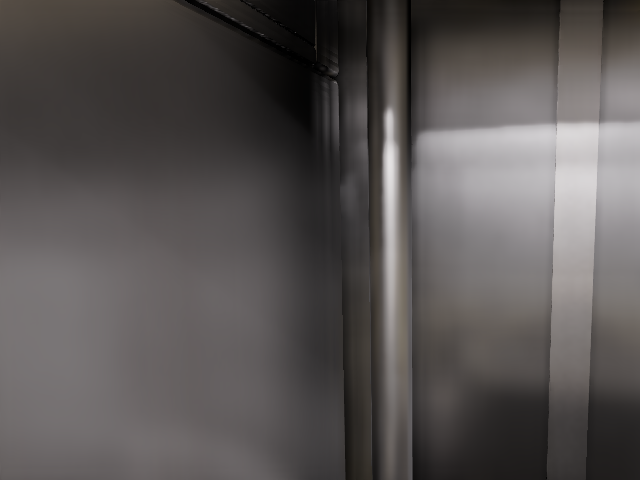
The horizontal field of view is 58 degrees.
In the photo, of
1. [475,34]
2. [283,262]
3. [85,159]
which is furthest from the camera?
[475,34]

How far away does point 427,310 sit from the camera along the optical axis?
1.970 feet

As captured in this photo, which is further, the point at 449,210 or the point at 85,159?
the point at 449,210

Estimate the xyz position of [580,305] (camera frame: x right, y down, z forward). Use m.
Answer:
(0.250, 0.063, 0.554)

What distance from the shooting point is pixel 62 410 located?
204 mm

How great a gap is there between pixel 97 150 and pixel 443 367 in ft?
1.540

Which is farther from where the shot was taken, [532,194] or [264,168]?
[532,194]

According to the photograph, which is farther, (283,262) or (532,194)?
(532,194)

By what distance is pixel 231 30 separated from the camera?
1.093 feet

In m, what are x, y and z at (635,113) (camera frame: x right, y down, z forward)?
(0.286, -0.115, 0.523)

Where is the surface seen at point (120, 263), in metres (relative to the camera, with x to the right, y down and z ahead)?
(-0.081, 0.010, 0.235)

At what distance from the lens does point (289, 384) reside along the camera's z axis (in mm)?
436

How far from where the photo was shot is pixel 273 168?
398 millimetres

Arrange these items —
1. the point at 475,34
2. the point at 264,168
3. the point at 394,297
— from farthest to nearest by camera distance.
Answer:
1. the point at 475,34
2. the point at 394,297
3. the point at 264,168

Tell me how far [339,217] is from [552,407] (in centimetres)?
28.4

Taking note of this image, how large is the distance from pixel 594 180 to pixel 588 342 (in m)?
0.156

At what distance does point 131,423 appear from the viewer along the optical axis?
244 millimetres

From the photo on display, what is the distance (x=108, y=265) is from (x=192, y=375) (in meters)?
0.090

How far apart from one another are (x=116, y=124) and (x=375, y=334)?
0.356 meters

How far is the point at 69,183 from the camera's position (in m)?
0.206

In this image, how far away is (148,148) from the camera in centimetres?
25.3

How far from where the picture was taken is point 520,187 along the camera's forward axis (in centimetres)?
55.9

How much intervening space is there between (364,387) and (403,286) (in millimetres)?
164
